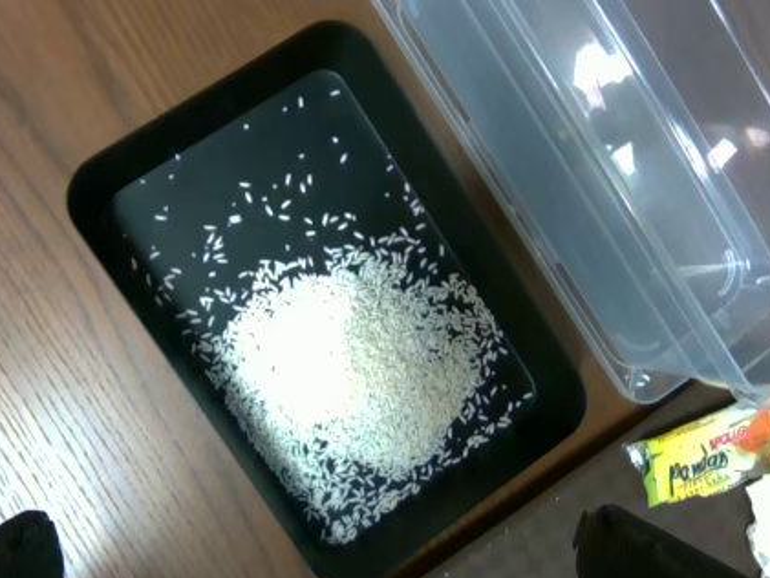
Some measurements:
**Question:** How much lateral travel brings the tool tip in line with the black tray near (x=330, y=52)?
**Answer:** 0.008 m right

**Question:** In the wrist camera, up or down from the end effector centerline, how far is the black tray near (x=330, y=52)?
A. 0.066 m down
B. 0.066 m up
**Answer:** B

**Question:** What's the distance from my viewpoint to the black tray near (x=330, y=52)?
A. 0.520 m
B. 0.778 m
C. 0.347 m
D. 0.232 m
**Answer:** C

